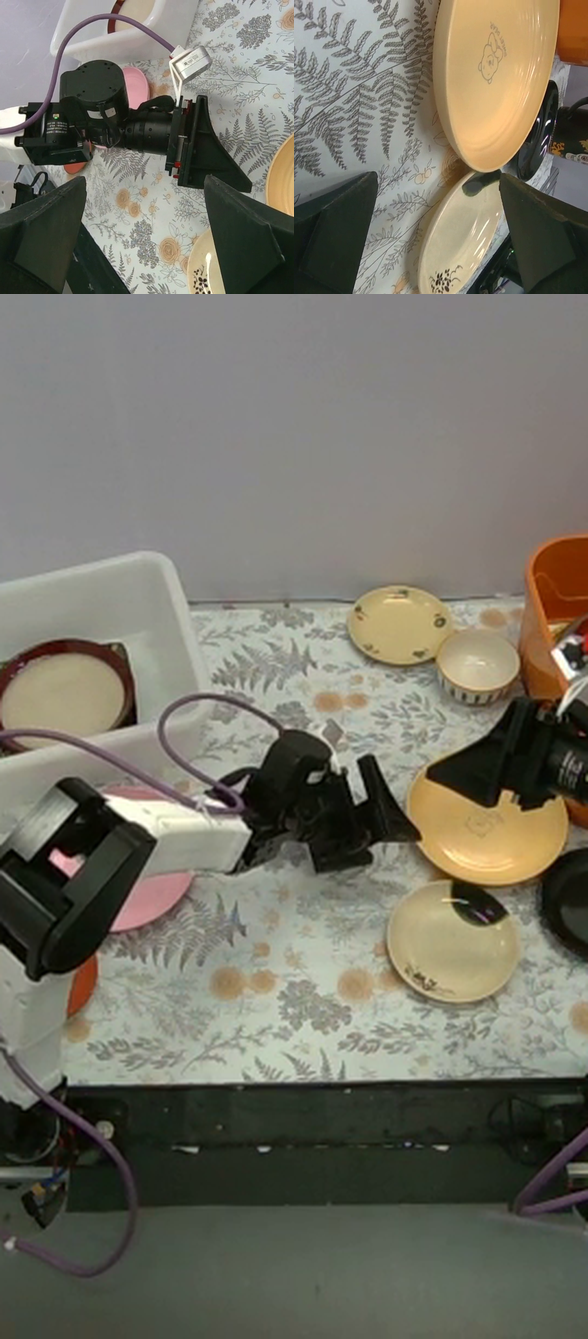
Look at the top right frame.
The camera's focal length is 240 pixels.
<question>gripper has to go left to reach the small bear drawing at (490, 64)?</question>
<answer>no</answer>
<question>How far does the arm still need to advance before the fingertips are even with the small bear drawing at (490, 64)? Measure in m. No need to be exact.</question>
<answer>~0.12 meters</answer>
